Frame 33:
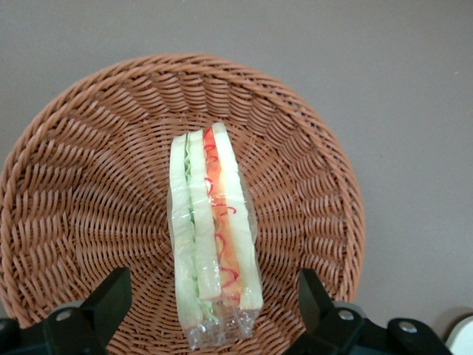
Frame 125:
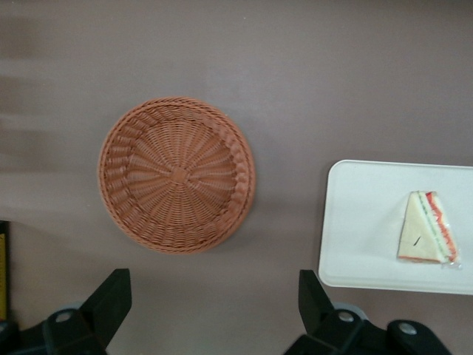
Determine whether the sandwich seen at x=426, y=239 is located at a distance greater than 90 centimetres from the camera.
No.
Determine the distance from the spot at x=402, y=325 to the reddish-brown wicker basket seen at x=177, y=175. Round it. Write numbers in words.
Fifty-one centimetres.
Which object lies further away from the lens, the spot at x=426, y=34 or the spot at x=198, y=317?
The spot at x=198, y=317.
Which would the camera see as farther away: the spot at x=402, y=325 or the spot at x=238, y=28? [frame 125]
The spot at x=238, y=28.
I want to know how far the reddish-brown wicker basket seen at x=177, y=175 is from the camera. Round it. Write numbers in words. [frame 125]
Fifty-seven centimetres.
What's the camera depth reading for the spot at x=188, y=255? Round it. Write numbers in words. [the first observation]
Sixteen centimetres.
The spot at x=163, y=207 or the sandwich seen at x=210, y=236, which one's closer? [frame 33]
The sandwich seen at x=210, y=236.
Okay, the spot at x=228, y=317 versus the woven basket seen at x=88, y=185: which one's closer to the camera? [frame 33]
The spot at x=228, y=317.
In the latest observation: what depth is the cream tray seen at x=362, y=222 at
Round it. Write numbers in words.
Fifty-eight centimetres.
